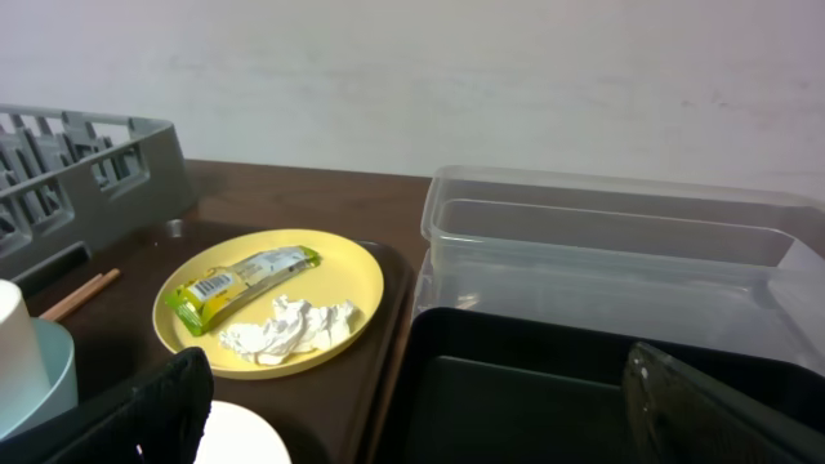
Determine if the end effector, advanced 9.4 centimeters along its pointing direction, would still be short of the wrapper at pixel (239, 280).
Yes.
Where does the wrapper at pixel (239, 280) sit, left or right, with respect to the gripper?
Left.
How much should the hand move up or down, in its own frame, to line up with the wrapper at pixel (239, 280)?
11.2 centimeters down.
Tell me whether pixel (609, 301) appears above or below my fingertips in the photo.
Above.
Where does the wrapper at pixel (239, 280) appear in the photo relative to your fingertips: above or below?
Above.
